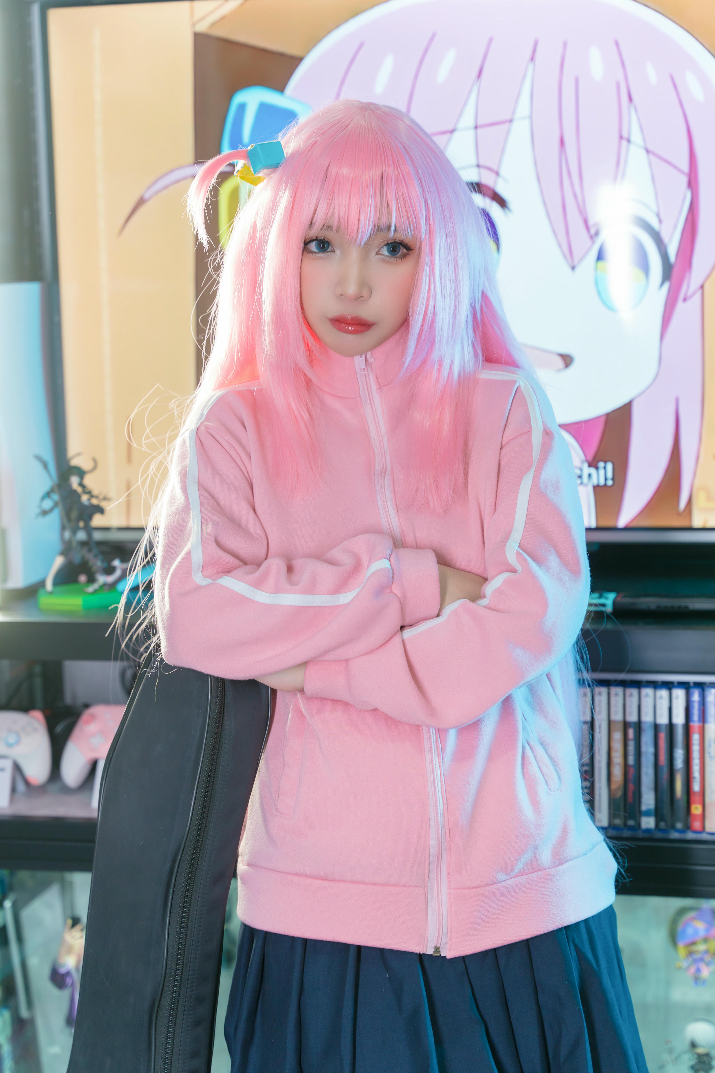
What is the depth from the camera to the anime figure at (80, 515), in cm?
277.0
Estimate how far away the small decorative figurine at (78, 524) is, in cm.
277.0
